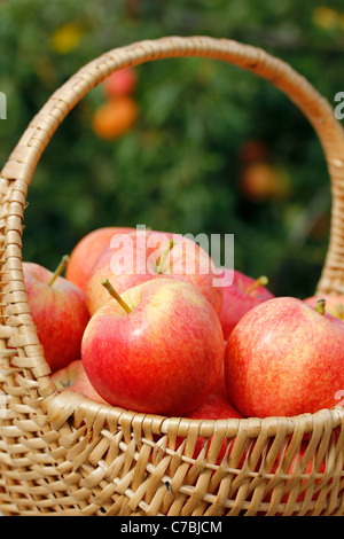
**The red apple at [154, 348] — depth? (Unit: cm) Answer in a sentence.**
It's about 46 centimetres away.

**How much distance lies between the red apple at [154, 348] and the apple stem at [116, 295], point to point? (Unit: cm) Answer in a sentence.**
The distance is about 4 centimetres.

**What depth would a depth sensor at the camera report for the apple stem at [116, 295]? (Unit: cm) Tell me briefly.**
Close to 47 centimetres.

